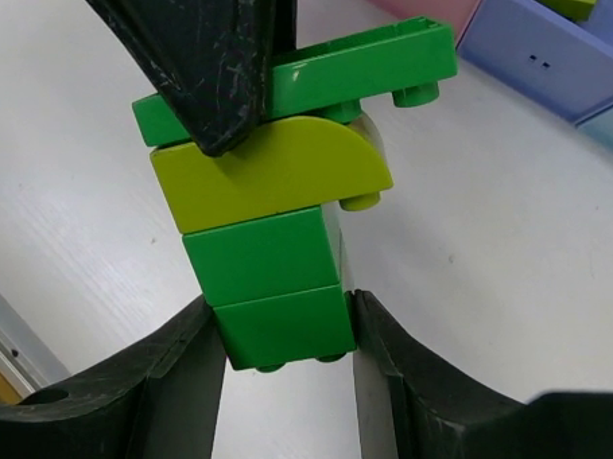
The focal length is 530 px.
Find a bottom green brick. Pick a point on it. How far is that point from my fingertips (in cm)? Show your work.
Where the fingertips would meet: at (288, 301), depth ≈ 14.9 cm
Bottom green brick: at (268, 331), depth ≈ 13.0 cm
Forward = object depth - fingertip depth = 13.0 - 14.9 = -1.9 cm
Right of the fingertips ≈ -0.4 cm
Down from the fingertips ≈ 0.5 cm
Distance = √(forward² + right² + down²) = √((-1.9)² + (-0.4)² + 0.5²) = 2.0 cm
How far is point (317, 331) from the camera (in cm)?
12.9
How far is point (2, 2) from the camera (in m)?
0.30
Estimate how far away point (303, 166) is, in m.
0.11
